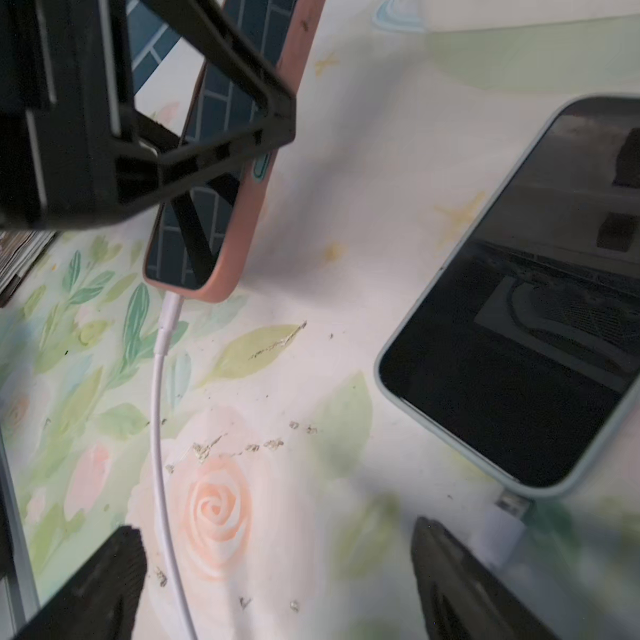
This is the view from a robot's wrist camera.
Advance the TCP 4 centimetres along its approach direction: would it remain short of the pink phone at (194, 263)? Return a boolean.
True
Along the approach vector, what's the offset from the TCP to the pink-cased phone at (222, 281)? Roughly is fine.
Still 0.08 metres.
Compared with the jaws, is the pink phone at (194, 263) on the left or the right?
left
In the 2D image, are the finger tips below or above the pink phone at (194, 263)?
In the 2D image, the finger tips are below the pink phone at (194, 263).
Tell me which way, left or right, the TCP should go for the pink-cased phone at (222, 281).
I'm going with left.
